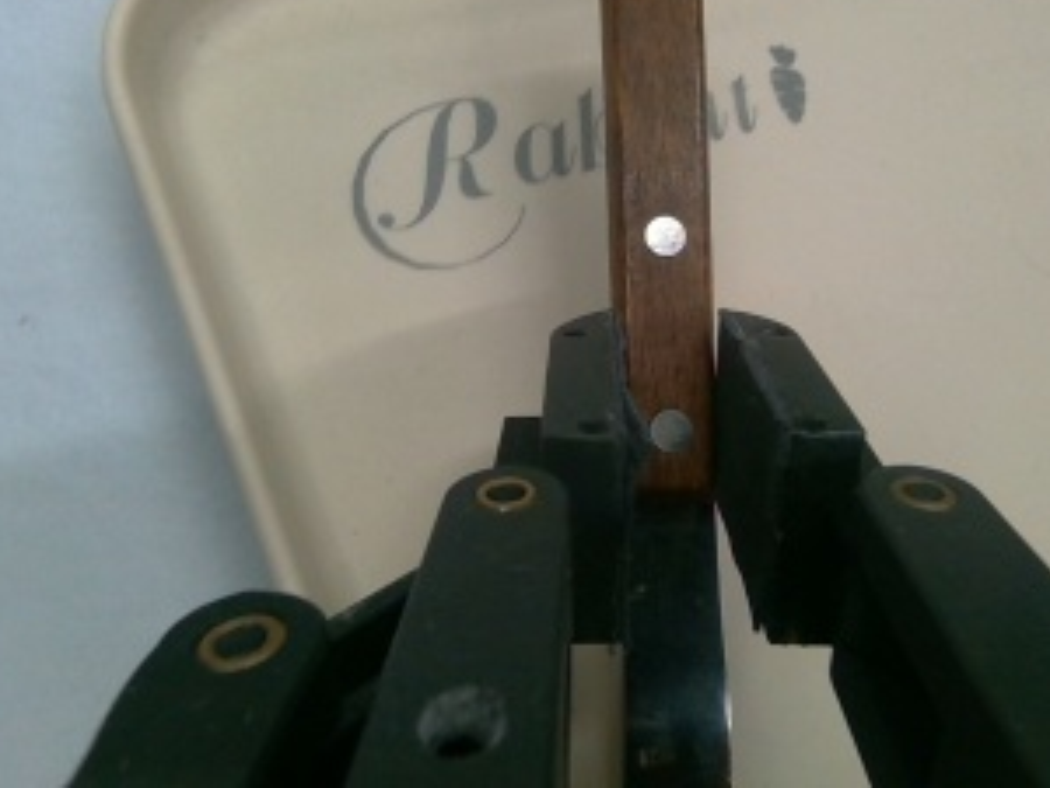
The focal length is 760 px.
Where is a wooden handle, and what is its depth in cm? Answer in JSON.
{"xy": [656, 211], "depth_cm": 9.9}
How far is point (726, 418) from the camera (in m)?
0.09
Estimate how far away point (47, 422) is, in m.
0.11
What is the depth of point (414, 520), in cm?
11.5
